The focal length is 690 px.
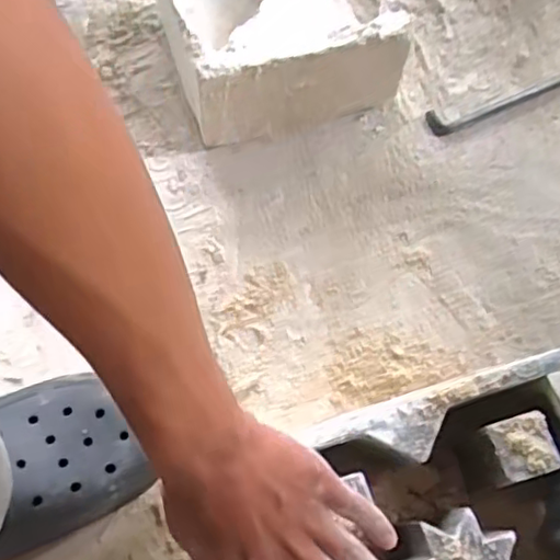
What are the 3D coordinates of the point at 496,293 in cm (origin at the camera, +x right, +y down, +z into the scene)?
(19.5, 1.2, 63.7)

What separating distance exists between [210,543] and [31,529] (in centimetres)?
17.1

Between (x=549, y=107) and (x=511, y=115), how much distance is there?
0.040m

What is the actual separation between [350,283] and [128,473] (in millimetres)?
260

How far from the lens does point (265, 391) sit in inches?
23.10

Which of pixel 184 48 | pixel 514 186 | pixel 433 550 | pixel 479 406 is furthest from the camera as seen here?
pixel 514 186

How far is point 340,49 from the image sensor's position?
0.606 m

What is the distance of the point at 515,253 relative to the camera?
651 mm

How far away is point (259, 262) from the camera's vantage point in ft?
2.036

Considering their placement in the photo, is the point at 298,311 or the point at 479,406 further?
the point at 298,311

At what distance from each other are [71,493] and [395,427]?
23.0 cm

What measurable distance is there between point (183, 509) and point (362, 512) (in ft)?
0.363

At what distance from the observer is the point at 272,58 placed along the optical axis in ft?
1.942

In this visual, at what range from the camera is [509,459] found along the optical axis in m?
0.450

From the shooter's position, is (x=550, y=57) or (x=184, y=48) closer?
(x=184, y=48)

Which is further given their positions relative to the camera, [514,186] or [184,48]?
[514,186]

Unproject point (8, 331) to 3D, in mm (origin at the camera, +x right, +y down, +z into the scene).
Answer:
(-234, 44, 575)

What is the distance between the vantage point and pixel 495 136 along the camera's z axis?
27.17 inches

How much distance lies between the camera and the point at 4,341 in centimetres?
57.3

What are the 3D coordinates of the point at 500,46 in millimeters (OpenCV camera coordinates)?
(227, -242, 736)

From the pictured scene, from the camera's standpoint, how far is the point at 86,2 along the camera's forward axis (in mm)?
731

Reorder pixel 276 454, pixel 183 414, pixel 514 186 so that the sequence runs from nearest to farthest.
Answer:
pixel 183 414, pixel 276 454, pixel 514 186

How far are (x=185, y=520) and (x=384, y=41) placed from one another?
441mm
